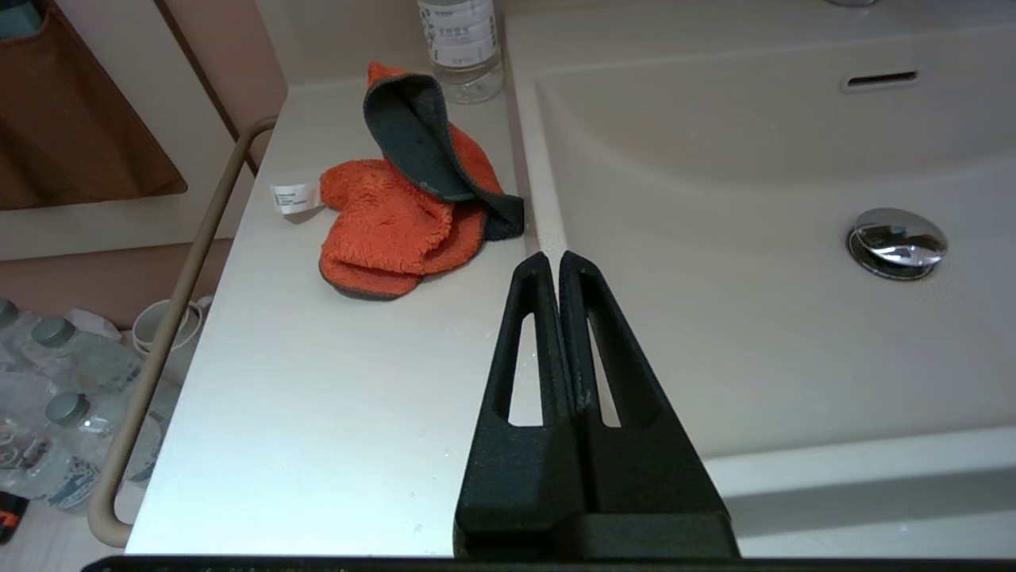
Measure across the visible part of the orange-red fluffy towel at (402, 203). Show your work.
Real size ≈ 13.4 cm
Edges: (322, 247), (486, 158)
Size in the image = √((486 - 322)² + (247 - 158)²) = 187 px
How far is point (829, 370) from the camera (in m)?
0.339
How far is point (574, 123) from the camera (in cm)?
41.7
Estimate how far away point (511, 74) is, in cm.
40.8
